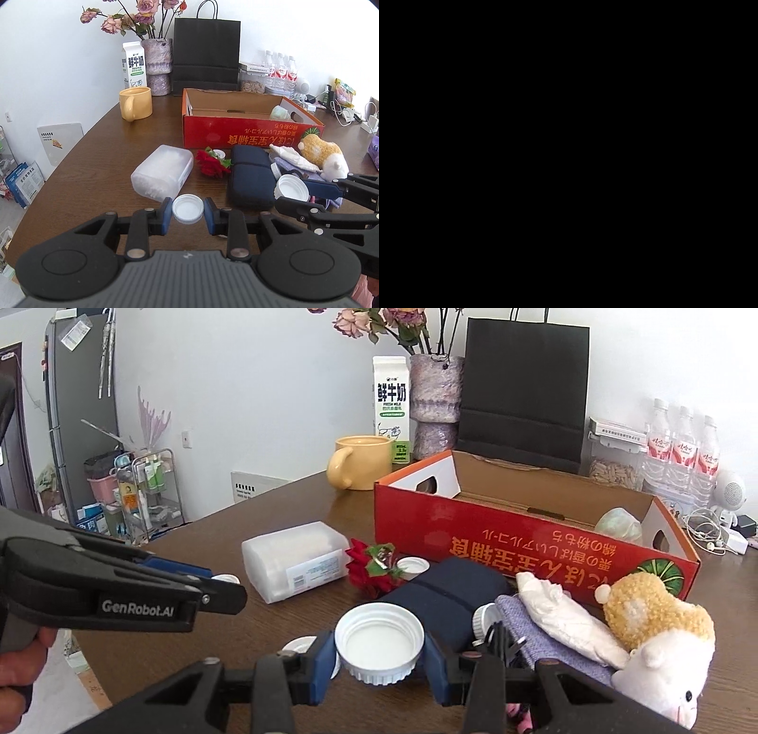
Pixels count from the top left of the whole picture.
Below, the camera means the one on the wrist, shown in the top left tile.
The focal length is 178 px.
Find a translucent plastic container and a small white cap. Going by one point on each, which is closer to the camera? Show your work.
Translucent plastic container: at (164, 173), depth ≈ 23.0 cm
Small white cap: at (188, 208), depth ≈ 13.8 cm
Depths: 13.8 < 23.0
Closer to the camera: small white cap
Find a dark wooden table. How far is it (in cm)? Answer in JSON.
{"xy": [95, 166], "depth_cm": 30.7}
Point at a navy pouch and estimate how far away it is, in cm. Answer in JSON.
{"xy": [249, 180], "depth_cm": 23.7}
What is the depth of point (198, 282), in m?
0.045
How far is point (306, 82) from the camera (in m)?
0.653
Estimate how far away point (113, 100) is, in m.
0.807
